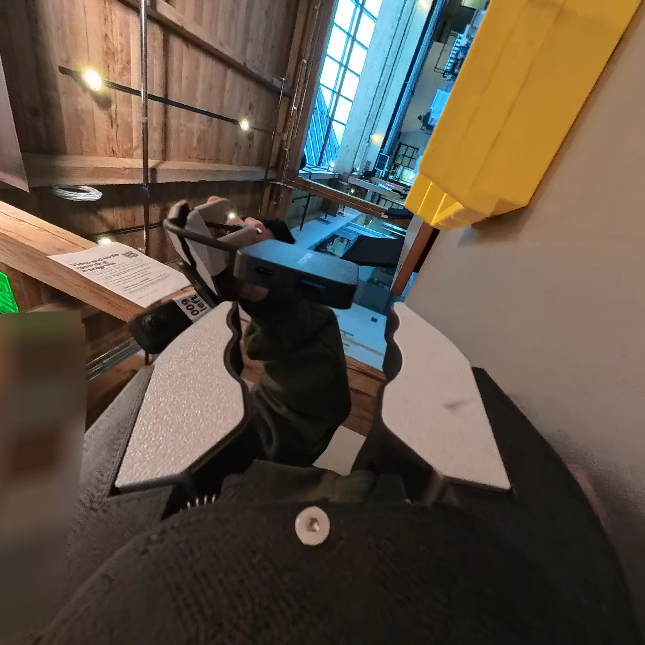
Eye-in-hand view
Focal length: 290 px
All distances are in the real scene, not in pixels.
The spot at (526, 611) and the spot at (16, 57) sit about 318.5 centimetres from each other.
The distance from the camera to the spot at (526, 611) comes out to 4.2 centimetres.
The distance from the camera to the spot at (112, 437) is 6.7 centimetres.
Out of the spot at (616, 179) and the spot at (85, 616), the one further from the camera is the spot at (616, 179).
